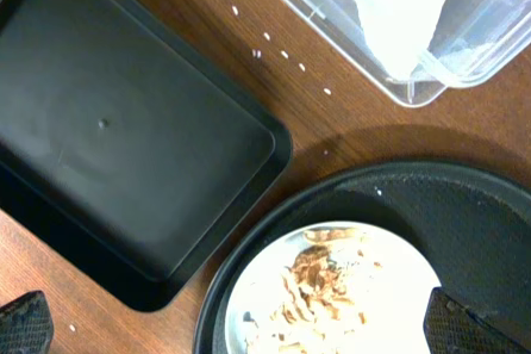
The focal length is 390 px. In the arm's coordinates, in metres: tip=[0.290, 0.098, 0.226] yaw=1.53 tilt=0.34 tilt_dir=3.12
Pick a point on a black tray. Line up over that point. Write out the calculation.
Black tray: pixel (45, 88)
Where the gripper would land: (242, 182)
Offset right in the picture ~ -0.166 m
Offset up in the picture ~ 0.077 m
Picture right, in the arm's axes = (cos(yaw), sin(yaw)) = (cos(1.53), sin(1.53)) = (0.041, 0.999)
Picture up, in the arm's axes = (-sin(yaw), cos(yaw)) = (-0.999, 0.041)
Move = offset right * picture right + offset up * picture up = -0.166 * (0.041, 0.999) + 0.077 * (-0.999, 0.041) = (-0.084, -0.163) m
New position = tip + move = (0.290, 0.098) + (-0.084, -0.163) = (0.206, -0.065) m
Distance to move = sqrt((-0.084)**2 + (-0.163)**2) = 0.183 m
Lined up before moving (within 0.02 m)? 0.183 >= 0.02, so no
